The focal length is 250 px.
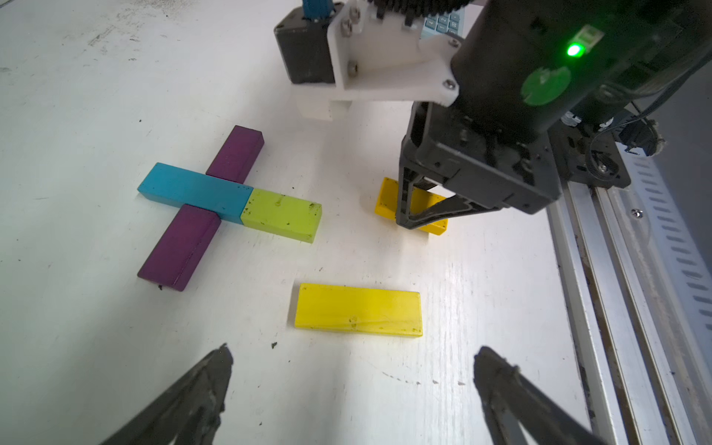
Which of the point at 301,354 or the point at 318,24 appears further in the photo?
the point at 301,354

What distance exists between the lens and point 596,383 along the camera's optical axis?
18.2 cm

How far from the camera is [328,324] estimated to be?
17.3 cm

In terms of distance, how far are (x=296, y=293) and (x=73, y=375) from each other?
0.479 feet

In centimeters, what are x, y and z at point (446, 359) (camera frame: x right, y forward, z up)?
(6.8, 18.1, -9.6)

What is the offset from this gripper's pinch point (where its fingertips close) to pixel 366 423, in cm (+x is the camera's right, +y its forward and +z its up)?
(0.9, 6.5, -7.3)

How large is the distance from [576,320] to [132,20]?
1.979ft

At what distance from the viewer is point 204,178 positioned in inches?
8.49

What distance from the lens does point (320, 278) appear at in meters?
0.200

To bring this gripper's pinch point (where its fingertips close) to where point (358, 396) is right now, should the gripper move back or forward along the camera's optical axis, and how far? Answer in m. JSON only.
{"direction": "forward", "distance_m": 0.071}

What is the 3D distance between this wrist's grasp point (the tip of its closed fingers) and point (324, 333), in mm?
94

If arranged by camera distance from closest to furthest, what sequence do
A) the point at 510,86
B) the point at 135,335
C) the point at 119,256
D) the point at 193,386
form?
the point at 193,386 < the point at 510,86 < the point at 135,335 < the point at 119,256

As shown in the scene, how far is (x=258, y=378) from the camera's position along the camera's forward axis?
0.167 meters

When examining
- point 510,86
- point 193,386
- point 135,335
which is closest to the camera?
point 193,386

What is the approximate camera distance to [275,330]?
181mm

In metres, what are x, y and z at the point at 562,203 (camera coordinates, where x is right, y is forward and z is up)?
(0.214, 0.253, 0.015)

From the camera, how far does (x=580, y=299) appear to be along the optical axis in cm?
21.0

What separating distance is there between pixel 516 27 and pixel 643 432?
257mm

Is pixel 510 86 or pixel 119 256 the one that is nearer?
pixel 510 86

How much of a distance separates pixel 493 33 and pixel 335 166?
0.168 meters

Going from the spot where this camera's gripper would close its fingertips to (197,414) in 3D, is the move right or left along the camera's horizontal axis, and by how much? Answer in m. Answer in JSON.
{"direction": "left", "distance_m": 0.049}

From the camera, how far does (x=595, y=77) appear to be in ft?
0.325

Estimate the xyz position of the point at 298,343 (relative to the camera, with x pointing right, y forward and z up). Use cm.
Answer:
(-3.8, 17.8, -8.3)

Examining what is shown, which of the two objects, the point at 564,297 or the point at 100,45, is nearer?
the point at 564,297

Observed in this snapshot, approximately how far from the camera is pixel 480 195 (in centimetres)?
13.5

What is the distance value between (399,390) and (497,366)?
0.110m

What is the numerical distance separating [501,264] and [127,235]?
0.316 m
